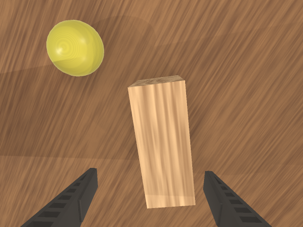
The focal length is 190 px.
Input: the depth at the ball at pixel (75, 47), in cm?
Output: about 17.8 cm
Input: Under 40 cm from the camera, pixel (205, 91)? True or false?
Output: true
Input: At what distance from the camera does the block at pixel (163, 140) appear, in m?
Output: about 0.178 m
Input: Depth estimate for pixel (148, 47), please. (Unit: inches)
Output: about 8.9 in
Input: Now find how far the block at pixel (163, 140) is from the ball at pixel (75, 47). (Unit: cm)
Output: about 11.9 cm
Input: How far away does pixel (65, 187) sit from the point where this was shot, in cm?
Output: about 28.3 cm
